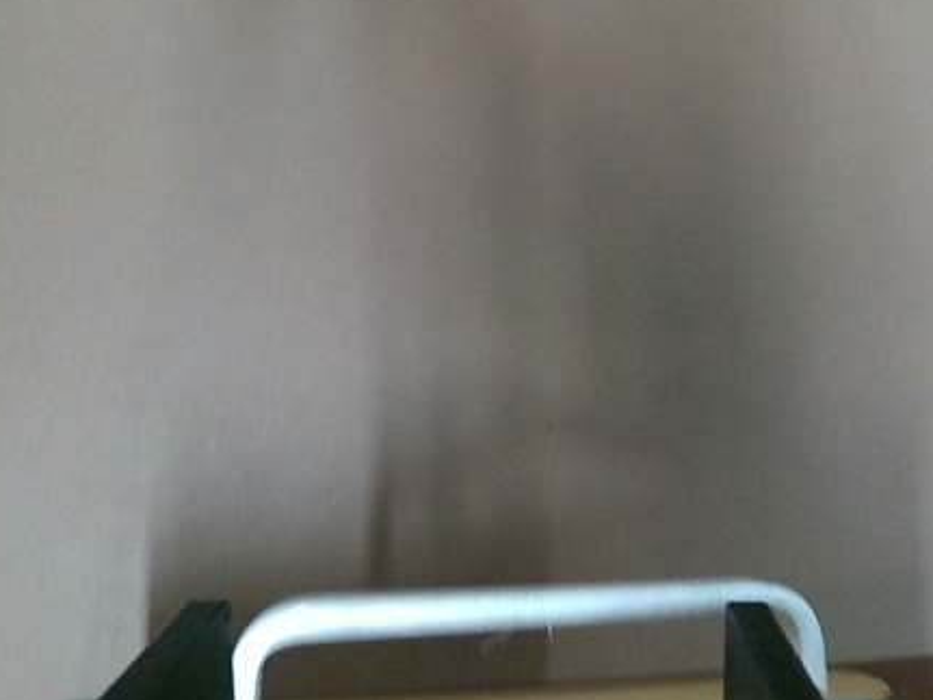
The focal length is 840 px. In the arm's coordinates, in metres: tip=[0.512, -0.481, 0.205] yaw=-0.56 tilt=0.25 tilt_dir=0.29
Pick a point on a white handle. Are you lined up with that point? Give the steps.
White handle: at (288, 631)
Spot straight below the gripper: (432, 494)
Gap right in the image ≈ -0.051 m
Gap up in the image ≈ -0.033 m
Image right, in the arm's axes = (cos(yaw), sin(yaw)) = (cos(-0.56), sin(-0.56)) = (0.847, -0.531)
Image up, in the arm's axes = (-sin(yaw), cos(yaw)) = (0.531, 0.847)
Move = gap right * image right + gap up * image up = -0.051 * (0.847, -0.531) + (-0.033) * (0.531, 0.847) = (-0.061, -0.001) m
Target = tip + move = (0.512, -0.481) + (-0.061, -0.001) = (0.451, -0.482) m
Distance to move = sqrt((-0.061)^2 + (-0.001)^2) = 0.061 m
Lined up (within 0.02 m)? 0.061 >= 0.02, so no
